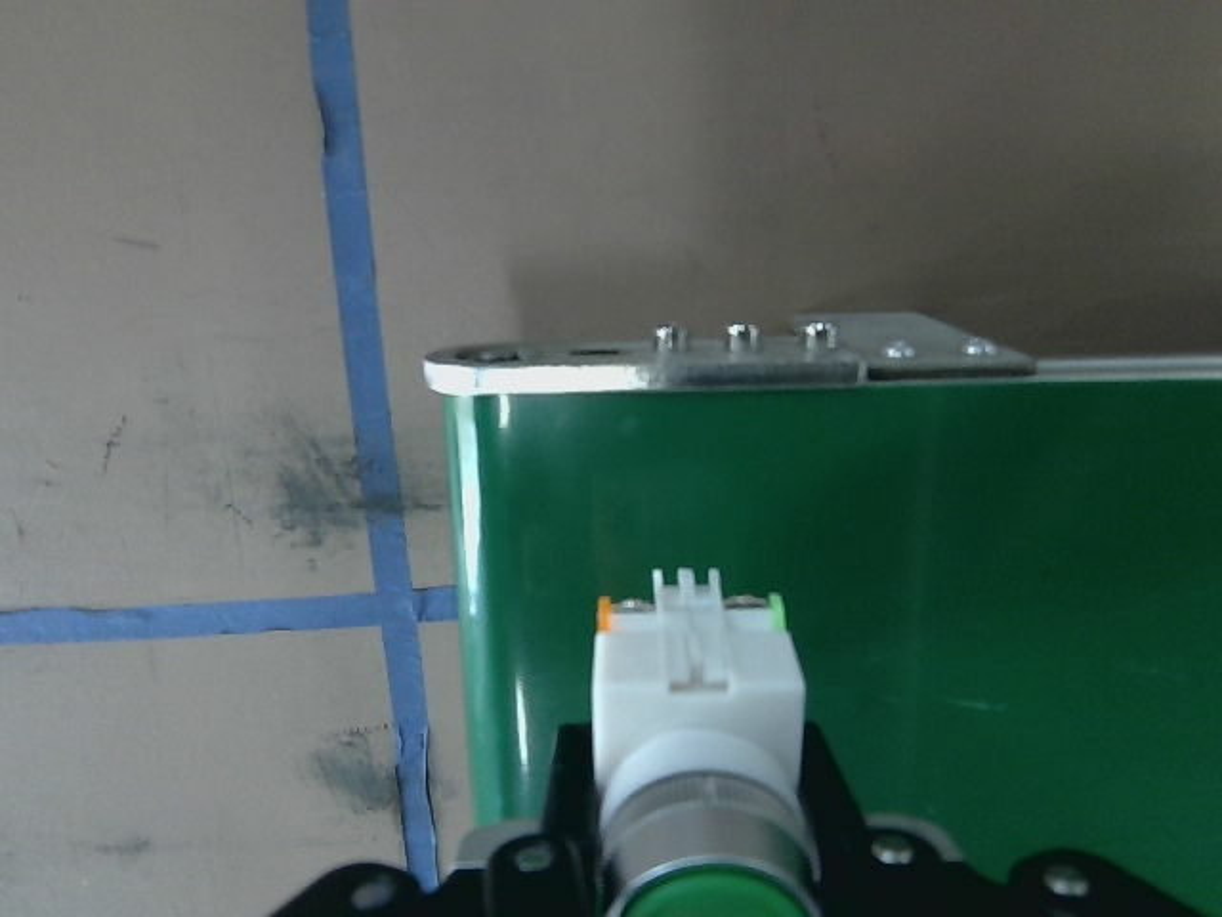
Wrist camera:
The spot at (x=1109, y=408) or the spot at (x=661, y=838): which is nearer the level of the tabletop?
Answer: The spot at (x=1109, y=408)
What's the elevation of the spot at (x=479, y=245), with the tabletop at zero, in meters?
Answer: Roughly 0.000 metres
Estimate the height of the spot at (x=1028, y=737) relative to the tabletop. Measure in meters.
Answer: Roughly 0.067 metres
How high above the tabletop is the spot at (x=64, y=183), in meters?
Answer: Roughly 0.000 metres
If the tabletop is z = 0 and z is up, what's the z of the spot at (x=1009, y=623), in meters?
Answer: Roughly 0.067 metres
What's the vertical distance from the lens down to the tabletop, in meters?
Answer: Roughly 0.231 metres
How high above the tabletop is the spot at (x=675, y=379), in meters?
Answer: Roughly 0.069 metres
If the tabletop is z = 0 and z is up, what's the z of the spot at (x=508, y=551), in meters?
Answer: Roughly 0.068 metres
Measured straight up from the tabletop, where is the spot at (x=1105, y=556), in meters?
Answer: Roughly 0.067 metres
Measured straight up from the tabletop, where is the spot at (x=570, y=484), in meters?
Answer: Roughly 0.069 metres
